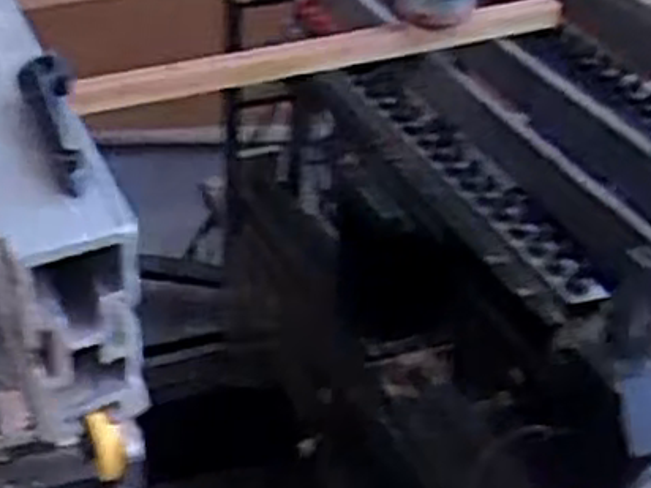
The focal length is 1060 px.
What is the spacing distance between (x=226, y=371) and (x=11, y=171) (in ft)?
4.575

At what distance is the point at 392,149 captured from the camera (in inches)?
51.42

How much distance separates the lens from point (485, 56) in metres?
1.287

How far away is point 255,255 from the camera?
1.824 m

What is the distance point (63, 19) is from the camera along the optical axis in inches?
51.60

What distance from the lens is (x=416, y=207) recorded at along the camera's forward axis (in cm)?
125.6

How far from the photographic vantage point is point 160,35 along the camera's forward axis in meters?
1.454

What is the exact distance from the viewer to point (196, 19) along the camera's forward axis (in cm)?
146.3

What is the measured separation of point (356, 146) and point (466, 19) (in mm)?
248

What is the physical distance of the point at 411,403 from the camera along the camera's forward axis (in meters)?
1.385

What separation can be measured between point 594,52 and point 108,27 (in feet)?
2.042

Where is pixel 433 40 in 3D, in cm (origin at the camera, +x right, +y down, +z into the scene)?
(10.7, -21.2, 118.9)

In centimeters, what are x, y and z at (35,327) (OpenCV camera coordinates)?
(-11.5, 3.3, 40.8)

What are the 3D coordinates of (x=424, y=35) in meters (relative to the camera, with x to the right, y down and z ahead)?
(0.095, -0.214, 1.169)

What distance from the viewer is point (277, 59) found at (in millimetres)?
1127
